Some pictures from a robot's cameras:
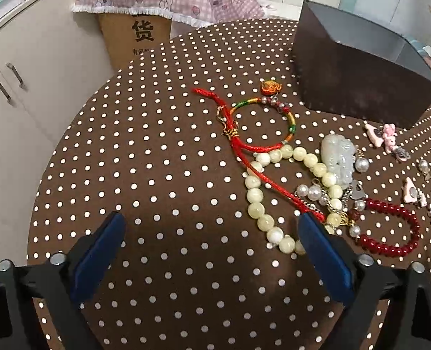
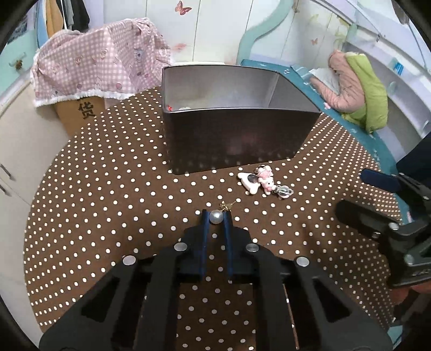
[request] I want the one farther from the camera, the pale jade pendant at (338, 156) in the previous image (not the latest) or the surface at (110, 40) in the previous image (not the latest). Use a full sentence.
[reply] Of the pale jade pendant at (338, 156) in the previous image (not the latest) and the surface at (110, 40) in the previous image (not the latest), the camera is farther from the surface at (110, 40) in the previous image (not the latest).
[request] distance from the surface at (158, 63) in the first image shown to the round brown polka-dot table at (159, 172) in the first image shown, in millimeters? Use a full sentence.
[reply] The straight-line distance between the surface at (158, 63) in the first image shown and the round brown polka-dot table at (159, 172) in the first image shown is 124 millimeters.
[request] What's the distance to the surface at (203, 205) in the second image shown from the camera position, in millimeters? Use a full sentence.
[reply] Seen from the camera, the surface at (203, 205) in the second image shown lies at a depth of 136 millimeters.
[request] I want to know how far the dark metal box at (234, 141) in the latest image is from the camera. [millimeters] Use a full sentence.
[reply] The range from the camera to the dark metal box at (234, 141) in the latest image is 130 millimeters.
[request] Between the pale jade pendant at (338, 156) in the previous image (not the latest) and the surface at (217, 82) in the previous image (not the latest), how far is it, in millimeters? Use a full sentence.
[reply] distance from the surface at (217, 82) in the previous image (not the latest) to the pale jade pendant at (338, 156) in the previous image (not the latest) is roughly 119 millimeters
